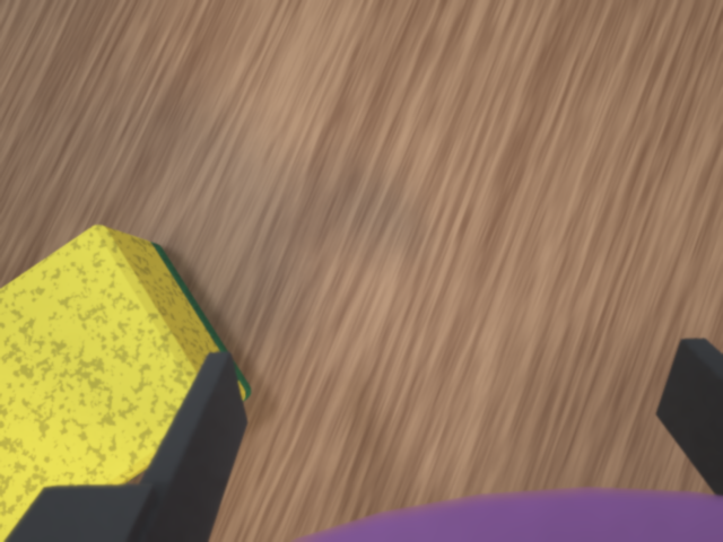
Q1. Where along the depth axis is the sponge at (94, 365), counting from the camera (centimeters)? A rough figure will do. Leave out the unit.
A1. 12

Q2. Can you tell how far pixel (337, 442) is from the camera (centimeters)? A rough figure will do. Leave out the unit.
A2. 15

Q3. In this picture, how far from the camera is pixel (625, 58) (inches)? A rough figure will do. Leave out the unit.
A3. 6

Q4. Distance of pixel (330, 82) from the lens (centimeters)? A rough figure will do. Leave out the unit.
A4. 16

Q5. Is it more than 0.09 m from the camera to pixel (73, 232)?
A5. yes

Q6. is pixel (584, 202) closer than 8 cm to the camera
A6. no

